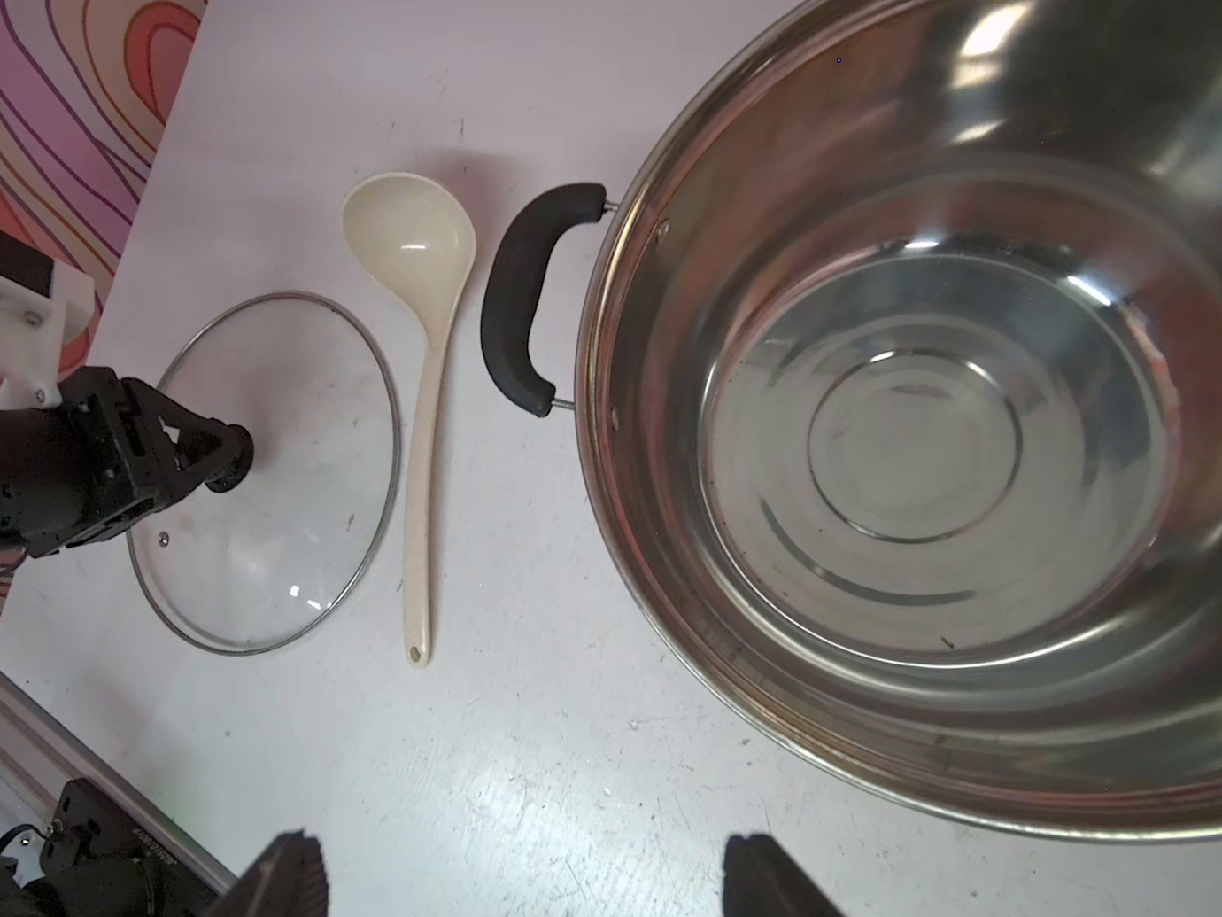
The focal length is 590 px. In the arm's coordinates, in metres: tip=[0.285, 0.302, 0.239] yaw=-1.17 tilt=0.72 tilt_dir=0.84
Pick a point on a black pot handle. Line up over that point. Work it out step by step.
Black pot handle: at (566, 208)
Going straight down, the gripper lands at: (694, 715)
Gap right in the image ≈ -0.029 m
Gap up in the image ≈ 0.191 m
Image right, in the arm's axes = (cos(yaw), sin(yaw)) = (cos(-1.17), sin(-1.17)) = (0.390, -0.921)
Image up, in the arm's axes = (-sin(yaw), cos(yaw)) = (0.921, 0.390)
Move = gap right × image right + gap up × image up = -0.029 × (0.390, -0.921) + 0.191 × (0.921, 0.390) = (0.165, 0.101) m
New position = tip + move = (0.285, 0.302) + (0.165, 0.101) = (0.450, 0.403) m
Distance to move = √(0.165² + 0.101²) = 0.193 m
Lined up before moving (within 0.02 m)? 0.193 ≥ 0.02, so no
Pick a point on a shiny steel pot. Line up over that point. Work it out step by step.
Shiny steel pot: at (997, 367)
Going straight down, the gripper lands at: (694, 715)
Gap right in the image ≈ 0.144 m
Gap up in the image ≈ 0.152 m
Image right, in the arm's axes = (cos(yaw), sin(yaw)) = (cos(-1.17), sin(-1.17)) = (0.390, -0.921)
Image up, in the arm's axes = (-sin(yaw), cos(yaw)) = (0.921, 0.390)
Move = gap right × image right + gap up × image up = 0.144 × (0.390, -0.921) + 0.152 × (0.921, 0.390) = (0.196, -0.073) m
New position = tip + move = (0.285, 0.302) + (0.196, -0.073) = (0.481, 0.229) m
Distance to move = √(0.196² + (-0.073)²) = 0.209 m
Lined up before moving (within 0.02 m)? 0.209 ≥ 0.02, so no
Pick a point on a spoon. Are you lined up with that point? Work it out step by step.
Spoon: at (406, 223)
Going straight down, the gripper lands at: (694, 715)
Gap right in the image ≈ -0.176 m
Gap up in the image ≈ 0.295 m
Image right, in the arm's axes = (cos(yaw), sin(yaw)) = (cos(-1.17), sin(-1.17)) = (0.390, -0.921)
Image up, in the arm's axes = (-sin(yaw), cos(yaw)) = (0.921, 0.390)
Move = gap right × image right + gap up × image up = -0.176 × (0.390, -0.921) + 0.295 × (0.921, 0.390) = (0.203, 0.277) m
New position = tip + move = (0.285, 0.302) + (0.203, 0.277) = (0.488, 0.579) m
Distance to move = √(0.203² + 0.277²) = 0.343 m
Lined up (within 0.02 m)? 0.343 ≥ 0.02, so no
